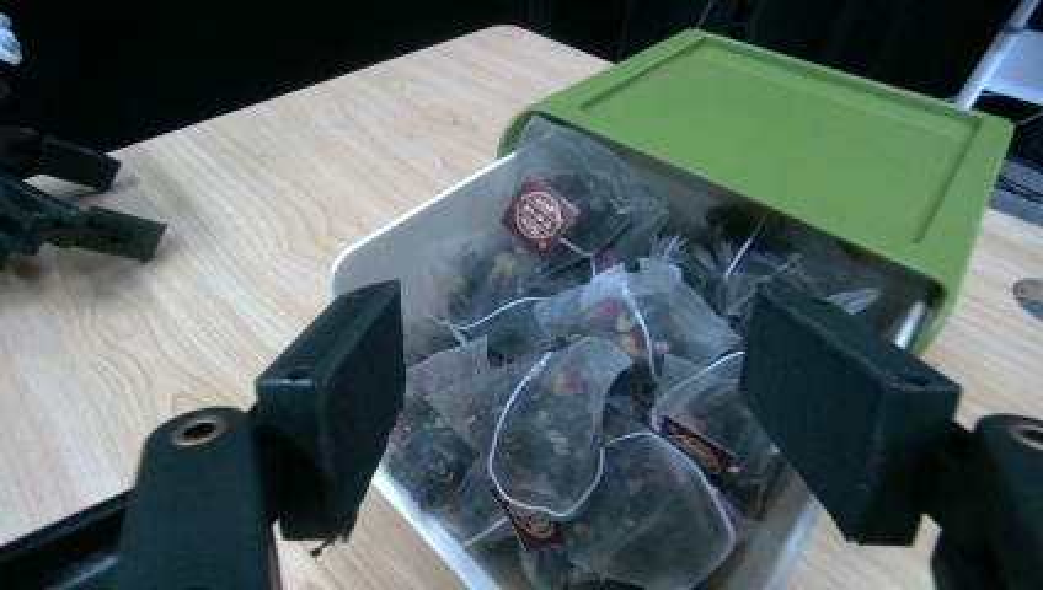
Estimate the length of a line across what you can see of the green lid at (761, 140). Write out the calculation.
Actual size ≈ 13.9 cm
Edges: (611, 69), (973, 240)
Size in pixels = √((973 - 611)² + (240 - 69)²) = 400 px
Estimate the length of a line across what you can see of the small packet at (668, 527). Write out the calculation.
Actual size ≈ 3.5 cm
Edges: (596, 490), (725, 556)
Size in pixels = √((725 - 596)² + (556 - 490)²) = 145 px
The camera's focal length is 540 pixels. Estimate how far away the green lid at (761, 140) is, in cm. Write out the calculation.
Depth = focal length · actual size / size in pixels = 540 · 13.9 / 400 = 18.8 cm
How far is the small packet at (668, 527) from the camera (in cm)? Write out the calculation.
Depth = focal length · actual size / size in pixels = 540 · 3.5 / 145 = 13.0 cm
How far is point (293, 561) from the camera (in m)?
0.20
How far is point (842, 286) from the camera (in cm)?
15.9
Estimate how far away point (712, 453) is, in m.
0.14
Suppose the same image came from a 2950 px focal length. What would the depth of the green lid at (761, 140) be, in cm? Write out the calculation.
Depth = focal length · actual size / size in pixels = 2950 · 13.9 / 400 = 102.5 cm
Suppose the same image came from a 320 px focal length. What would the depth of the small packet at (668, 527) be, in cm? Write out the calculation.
Depth = focal length · actual size / size in pixels = 320 · 3.5 / 145 = 7.7 cm
